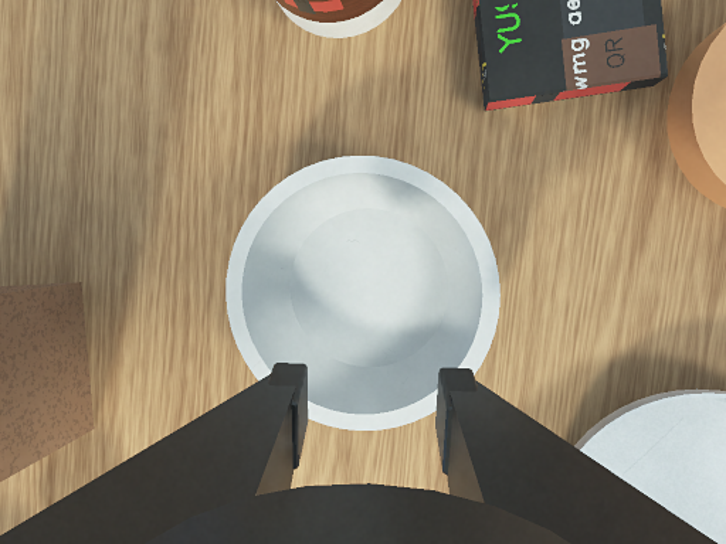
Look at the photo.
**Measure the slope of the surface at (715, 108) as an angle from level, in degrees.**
0°

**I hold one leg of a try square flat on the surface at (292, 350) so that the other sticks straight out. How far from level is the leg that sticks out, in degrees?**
36°

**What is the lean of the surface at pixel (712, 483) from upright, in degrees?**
90°

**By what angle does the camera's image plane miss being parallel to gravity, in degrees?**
81°

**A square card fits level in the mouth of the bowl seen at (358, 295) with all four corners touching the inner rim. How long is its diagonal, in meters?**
0.071 meters

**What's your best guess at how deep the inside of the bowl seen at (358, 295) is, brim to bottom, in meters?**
0.021 meters

